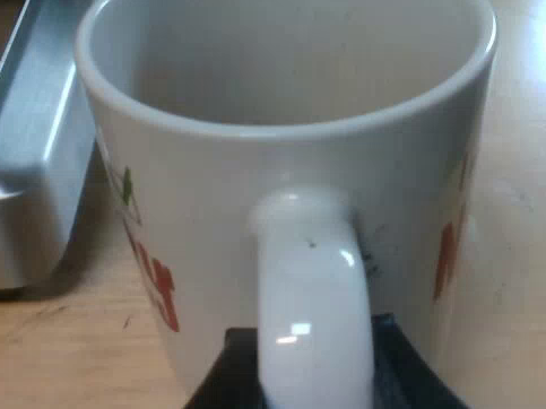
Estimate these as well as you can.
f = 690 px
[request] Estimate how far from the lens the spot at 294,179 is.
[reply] 11.8cm
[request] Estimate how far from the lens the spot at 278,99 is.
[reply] 19.1cm
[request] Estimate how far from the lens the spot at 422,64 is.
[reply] 16.8cm
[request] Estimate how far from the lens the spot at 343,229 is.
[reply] 11.0cm
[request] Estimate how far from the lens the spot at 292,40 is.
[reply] 18.0cm
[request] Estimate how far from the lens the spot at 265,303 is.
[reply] 9.8cm
